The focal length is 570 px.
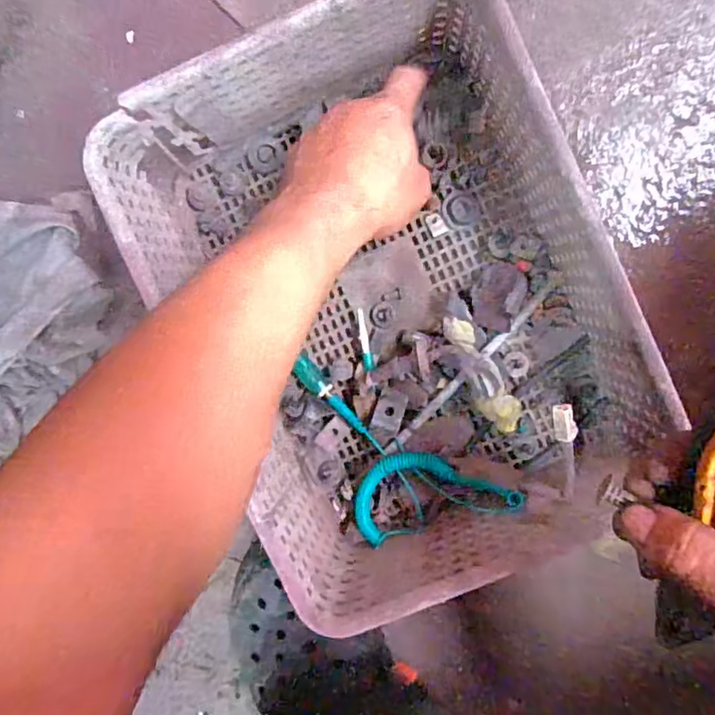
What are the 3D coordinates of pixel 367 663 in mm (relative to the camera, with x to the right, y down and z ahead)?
(8, 221, 421)

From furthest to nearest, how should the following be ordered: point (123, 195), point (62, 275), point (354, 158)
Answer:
1. point (62, 275)
2. point (123, 195)
3. point (354, 158)

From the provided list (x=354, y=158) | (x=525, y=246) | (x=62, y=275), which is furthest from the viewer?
(x=62, y=275)

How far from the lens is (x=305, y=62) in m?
0.361

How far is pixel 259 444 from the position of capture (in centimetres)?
24.5

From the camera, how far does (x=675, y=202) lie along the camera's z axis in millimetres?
400

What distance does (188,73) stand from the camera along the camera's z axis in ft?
1.097

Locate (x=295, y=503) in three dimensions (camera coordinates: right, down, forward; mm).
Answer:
(-44, 103, 409)

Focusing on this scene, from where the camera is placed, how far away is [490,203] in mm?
413

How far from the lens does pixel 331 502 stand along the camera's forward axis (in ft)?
1.502

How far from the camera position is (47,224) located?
0.463 metres

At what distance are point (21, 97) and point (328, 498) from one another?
41.7 centimetres

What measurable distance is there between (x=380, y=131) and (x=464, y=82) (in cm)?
11.9

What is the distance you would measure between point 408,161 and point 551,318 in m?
0.172

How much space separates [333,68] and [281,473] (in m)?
0.285

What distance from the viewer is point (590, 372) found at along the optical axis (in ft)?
1.384

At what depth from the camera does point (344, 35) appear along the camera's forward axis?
349mm

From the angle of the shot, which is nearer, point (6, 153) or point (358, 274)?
point (358, 274)

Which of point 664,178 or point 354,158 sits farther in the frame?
point 664,178

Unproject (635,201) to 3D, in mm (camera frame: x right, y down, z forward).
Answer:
(203, -114, 402)

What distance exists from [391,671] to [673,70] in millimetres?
472

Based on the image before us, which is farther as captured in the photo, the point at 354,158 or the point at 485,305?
the point at 485,305

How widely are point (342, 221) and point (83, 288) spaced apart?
270 mm
